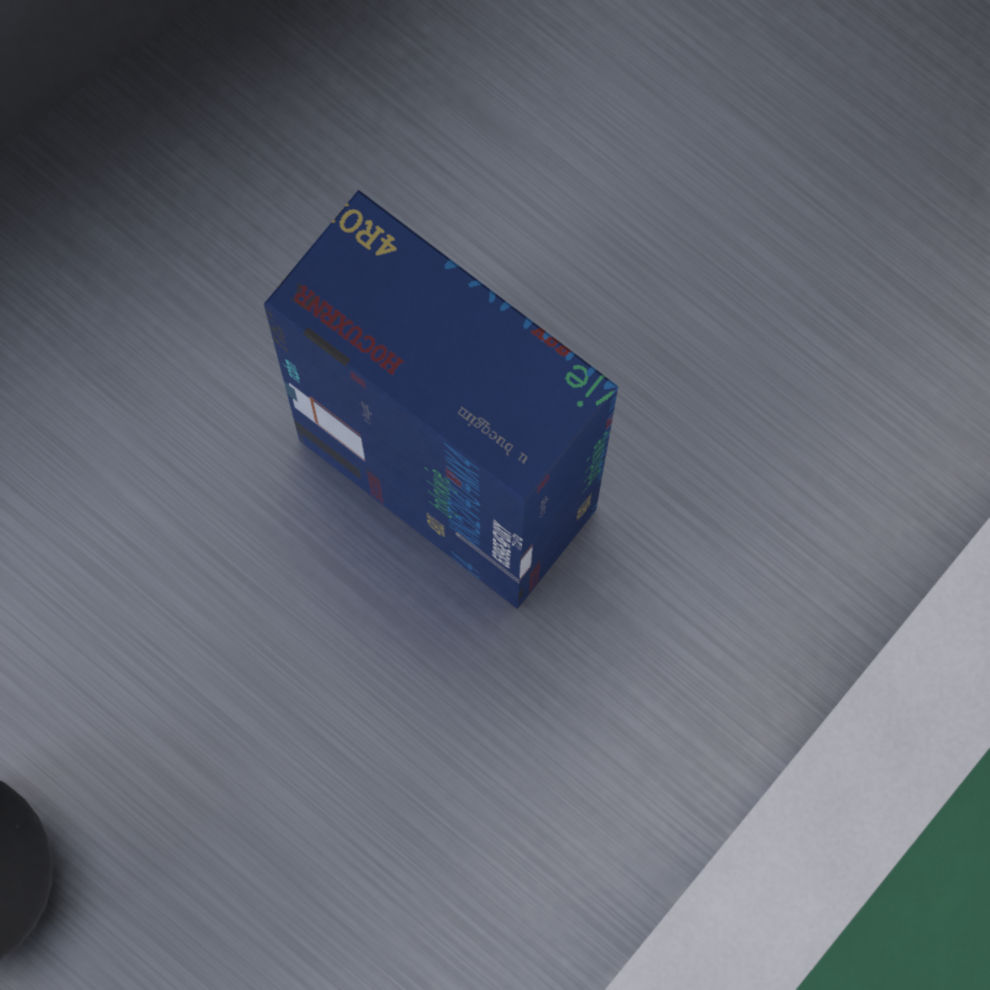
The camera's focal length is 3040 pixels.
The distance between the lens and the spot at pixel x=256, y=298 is 94.2 cm.
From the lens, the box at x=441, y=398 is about 77.5 cm away.
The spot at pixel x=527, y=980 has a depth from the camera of 89.9 cm.
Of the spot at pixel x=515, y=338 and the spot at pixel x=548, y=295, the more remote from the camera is the spot at pixel x=548, y=295.
